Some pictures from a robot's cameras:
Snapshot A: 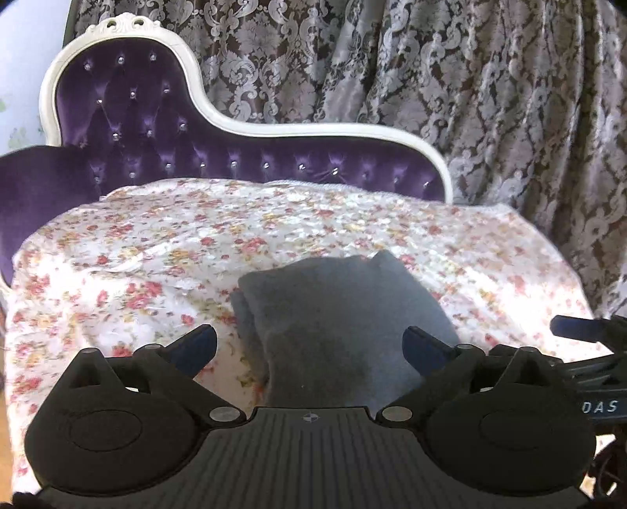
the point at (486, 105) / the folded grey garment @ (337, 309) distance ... 33.1 inches
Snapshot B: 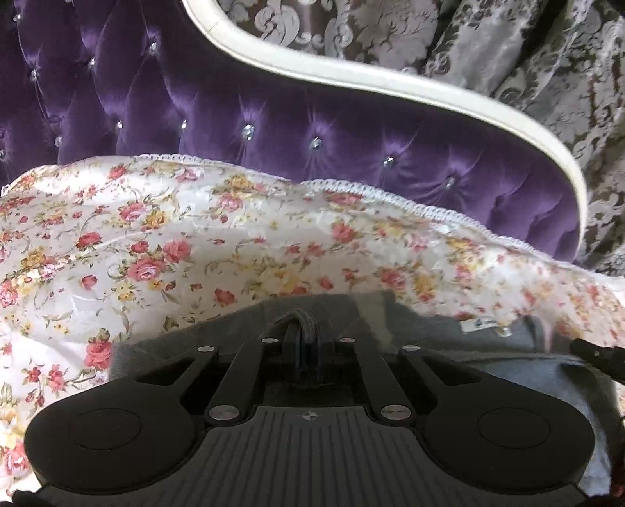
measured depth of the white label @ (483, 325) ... 8.4 inches
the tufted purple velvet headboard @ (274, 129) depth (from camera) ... 13.5 inches
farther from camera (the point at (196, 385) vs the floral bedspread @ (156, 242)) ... The floral bedspread @ (156, 242)
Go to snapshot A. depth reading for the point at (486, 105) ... 26.6 inches
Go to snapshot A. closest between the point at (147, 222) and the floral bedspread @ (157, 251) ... The floral bedspread @ (157, 251)
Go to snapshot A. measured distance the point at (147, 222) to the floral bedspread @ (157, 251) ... 4.4 inches
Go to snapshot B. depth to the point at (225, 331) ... 6.2 inches
